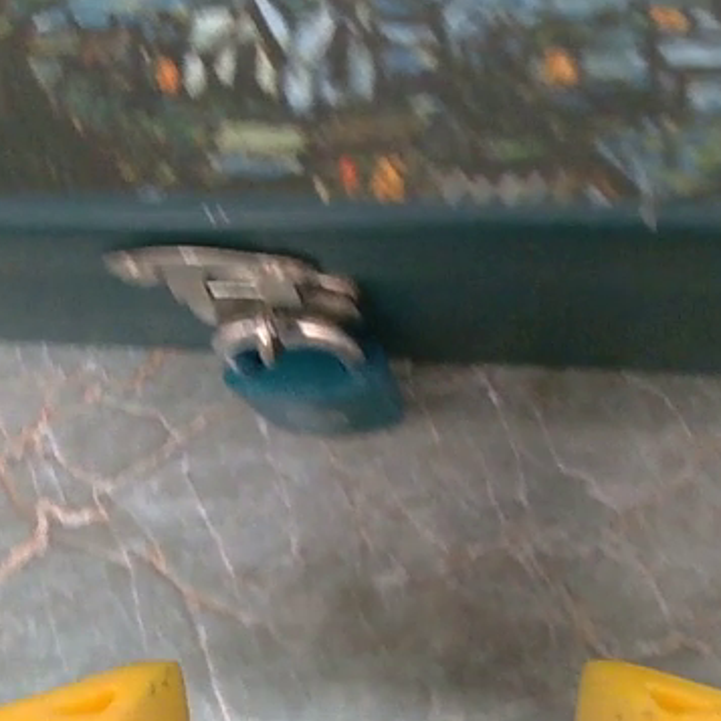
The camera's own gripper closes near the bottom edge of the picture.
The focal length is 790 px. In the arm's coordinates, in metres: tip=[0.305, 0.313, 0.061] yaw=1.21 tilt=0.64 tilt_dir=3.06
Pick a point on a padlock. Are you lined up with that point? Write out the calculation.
Padlock: at (310, 384)
Spot straight below the gripper: (432, 646)
Offset right in the image ≈ -0.014 m
Offset up in the image ≈ 0.041 m
Image right, in the arm's axes = (cos(yaw), sin(yaw)) = (cos(1.21), sin(1.21)) = (0.353, 0.936)
Image up, in the arm's axes = (-sin(yaw), cos(yaw)) = (-0.936, 0.353)
Move = offset right × image right + offset up × image up = -0.014 × (0.353, 0.936) + 0.041 × (-0.936, 0.353) = (-0.043, 0.001) m
Target = tip + move = (0.305, 0.313) + (-0.043, 0.001) = (0.262, 0.314) m
Length of the move = √((-0.043)² + 0.001²) = 0.043 m
Lined up (within 0.02 m)? 0.043 ≥ 0.02, so no
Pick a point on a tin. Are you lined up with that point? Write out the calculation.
Tin: at (574, 65)
Spot straight below the gripper: (432, 646)
Offset right in the image ≈ 0.023 m
Offset up in the image ≈ 0.059 m
Image right, in the arm's axes = (cos(yaw), sin(yaw)) = (cos(1.21), sin(1.21)) = (0.353, 0.936)
Image up, in the arm's axes = (-sin(yaw), cos(yaw)) = (-0.936, 0.353)
Move = offset right × image right + offset up × image up = 0.023 × (0.353, 0.936) + 0.059 × (-0.936, 0.353) = (-0.047, 0.042) m
Target = tip + move = (0.305, 0.313) + (-0.047, 0.042) = (0.258, 0.355) m
Length of the move = √((-0.047)² + 0.042²) = 0.063 m
Lined up (within 0.02 m)? 0.063 ≥ 0.02, so no
